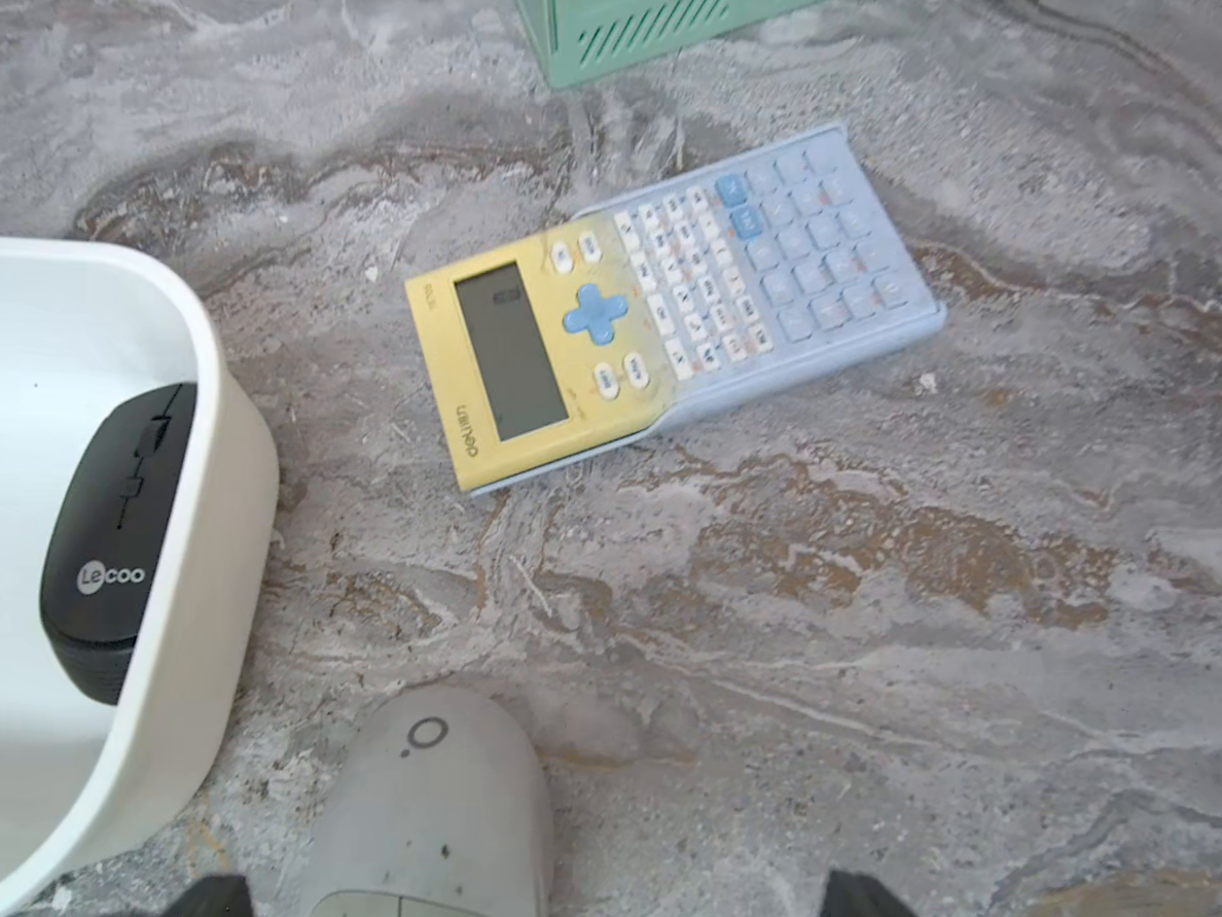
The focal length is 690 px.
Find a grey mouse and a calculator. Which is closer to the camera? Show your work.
Grey mouse: pixel (432, 832), depth ~ 17.2 cm
Calculator: pixel (741, 279), depth ~ 23.0 cm
Depths: 17.2 < 23.0
Answer: grey mouse
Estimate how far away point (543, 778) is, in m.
0.197
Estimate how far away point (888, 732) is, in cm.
20.2
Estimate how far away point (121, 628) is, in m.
0.197
